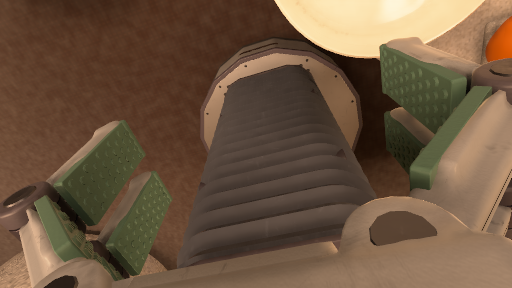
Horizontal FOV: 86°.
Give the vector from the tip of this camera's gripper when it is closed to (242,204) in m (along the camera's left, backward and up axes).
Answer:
(0.020, -0.253, -0.089)

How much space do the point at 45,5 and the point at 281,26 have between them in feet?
2.92

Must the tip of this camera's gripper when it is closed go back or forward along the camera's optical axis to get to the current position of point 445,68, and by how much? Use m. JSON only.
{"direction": "back", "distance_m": 0.054}

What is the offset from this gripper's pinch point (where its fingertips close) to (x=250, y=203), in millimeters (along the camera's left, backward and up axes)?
(9, -250, -87)

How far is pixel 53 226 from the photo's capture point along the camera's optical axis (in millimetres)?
67

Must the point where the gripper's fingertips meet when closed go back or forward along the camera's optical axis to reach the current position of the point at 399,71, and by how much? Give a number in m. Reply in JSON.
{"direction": "back", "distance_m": 0.034}

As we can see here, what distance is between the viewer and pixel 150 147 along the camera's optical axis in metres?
1.35

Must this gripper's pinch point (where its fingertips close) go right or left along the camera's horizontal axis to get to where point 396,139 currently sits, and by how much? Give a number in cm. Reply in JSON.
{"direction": "right", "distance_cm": 5.7}

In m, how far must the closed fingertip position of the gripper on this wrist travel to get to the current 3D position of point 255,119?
0.50

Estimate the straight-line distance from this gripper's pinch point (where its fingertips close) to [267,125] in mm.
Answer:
434

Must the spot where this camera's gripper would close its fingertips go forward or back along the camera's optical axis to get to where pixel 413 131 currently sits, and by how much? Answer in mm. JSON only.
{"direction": "back", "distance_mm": 25}

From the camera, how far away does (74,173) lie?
93 mm

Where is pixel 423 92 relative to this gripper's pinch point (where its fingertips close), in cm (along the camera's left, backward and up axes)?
(-5.0, 4.5, 1.1)

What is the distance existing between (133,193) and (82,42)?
1240mm

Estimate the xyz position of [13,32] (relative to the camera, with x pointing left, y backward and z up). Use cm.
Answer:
(95.6, -108.3, 43.9)

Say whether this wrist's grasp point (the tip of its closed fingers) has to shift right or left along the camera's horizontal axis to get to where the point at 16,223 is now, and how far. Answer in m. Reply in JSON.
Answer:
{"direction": "left", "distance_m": 0.071}

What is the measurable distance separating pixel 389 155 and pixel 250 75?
86.9 cm

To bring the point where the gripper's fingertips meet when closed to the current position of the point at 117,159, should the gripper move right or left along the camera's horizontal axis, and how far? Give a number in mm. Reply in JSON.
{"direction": "left", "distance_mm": 59}

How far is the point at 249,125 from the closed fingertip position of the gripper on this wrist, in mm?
469

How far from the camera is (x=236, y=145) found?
1.765 ft
